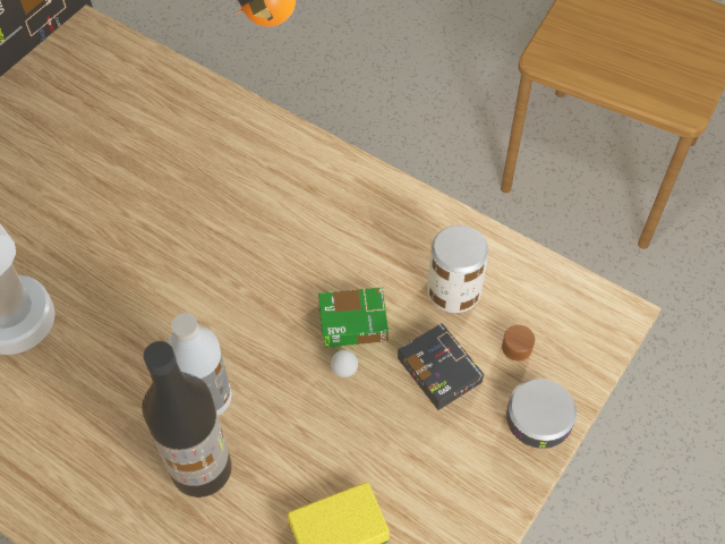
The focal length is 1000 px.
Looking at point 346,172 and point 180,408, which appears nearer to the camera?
point 180,408

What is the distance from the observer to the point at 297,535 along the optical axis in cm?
116.6

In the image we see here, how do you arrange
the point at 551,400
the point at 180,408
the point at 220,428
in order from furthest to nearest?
the point at 551,400 → the point at 220,428 → the point at 180,408

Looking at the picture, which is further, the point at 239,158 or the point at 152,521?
the point at 239,158

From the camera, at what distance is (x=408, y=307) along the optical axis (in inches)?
53.98

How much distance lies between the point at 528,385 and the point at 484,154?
152.4 cm

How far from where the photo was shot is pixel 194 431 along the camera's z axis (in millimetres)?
1076

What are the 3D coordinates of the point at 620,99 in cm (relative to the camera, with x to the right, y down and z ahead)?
(56.7, -38.0, 220.8)

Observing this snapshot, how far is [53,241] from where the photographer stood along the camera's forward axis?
1433 mm

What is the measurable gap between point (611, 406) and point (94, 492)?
140.8 cm

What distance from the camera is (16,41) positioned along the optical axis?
5.242ft

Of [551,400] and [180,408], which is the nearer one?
[180,408]

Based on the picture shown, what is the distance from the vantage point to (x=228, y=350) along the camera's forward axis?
4.386 feet

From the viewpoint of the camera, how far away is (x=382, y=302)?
1341 millimetres

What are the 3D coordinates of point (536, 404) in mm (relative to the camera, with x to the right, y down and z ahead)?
(217, 165, 1254)

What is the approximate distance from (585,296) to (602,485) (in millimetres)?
965

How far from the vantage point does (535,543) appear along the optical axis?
214.2 centimetres

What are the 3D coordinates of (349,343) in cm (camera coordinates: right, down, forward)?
(-1.7, 9.6, 133.7)

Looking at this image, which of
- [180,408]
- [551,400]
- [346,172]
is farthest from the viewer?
[346,172]

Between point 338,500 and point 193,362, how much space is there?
0.777 ft

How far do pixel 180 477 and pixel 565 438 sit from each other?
1.558 feet

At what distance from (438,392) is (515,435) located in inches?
4.32

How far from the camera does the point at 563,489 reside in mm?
2207
